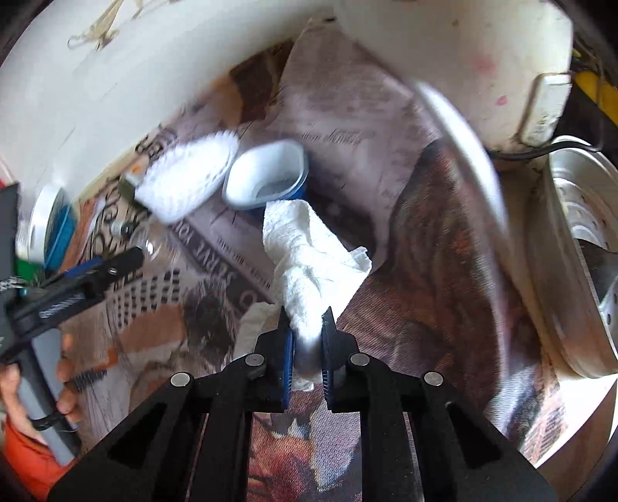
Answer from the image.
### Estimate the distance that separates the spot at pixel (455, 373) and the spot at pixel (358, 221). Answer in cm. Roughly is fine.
about 12 cm

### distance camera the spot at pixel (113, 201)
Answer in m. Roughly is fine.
about 0.34 m

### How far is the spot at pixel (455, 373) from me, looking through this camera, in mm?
about 112 mm

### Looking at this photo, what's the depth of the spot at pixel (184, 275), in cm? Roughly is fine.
about 21 cm

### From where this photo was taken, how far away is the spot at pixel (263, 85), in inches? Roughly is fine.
about 12 in

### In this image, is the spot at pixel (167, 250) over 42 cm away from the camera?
no

